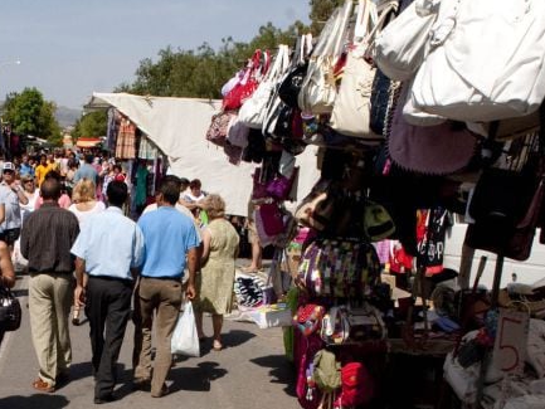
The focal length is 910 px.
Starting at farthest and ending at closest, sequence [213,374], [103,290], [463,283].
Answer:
[213,374] > [103,290] > [463,283]

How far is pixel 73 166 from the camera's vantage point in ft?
107

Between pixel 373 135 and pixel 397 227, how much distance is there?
62.3 inches

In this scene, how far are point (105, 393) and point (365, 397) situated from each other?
2.56m

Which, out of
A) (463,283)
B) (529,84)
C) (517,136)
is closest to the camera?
(529,84)

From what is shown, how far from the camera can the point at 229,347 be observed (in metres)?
10.9

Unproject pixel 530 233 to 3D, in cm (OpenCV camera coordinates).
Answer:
(130, 15, 458)

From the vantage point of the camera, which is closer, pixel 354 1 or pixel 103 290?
pixel 354 1

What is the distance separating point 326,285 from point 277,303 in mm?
2538

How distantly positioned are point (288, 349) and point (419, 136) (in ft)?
16.6

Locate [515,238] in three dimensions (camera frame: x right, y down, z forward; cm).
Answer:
(124, 17, 461)

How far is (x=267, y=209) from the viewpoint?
9.09 meters

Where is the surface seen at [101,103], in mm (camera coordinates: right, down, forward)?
(-3369, -1983, 18049)

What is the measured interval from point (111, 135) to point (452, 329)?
1805 cm

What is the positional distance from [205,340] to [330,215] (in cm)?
474

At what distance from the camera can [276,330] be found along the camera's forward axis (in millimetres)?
12198

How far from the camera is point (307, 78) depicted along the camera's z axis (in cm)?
623

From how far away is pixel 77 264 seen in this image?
27.0 ft

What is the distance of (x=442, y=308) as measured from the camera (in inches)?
343

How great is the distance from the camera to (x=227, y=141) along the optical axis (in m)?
10.2

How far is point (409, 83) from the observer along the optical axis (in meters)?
4.49

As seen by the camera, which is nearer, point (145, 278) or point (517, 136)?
point (517, 136)

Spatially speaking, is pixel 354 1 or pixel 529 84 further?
pixel 354 1
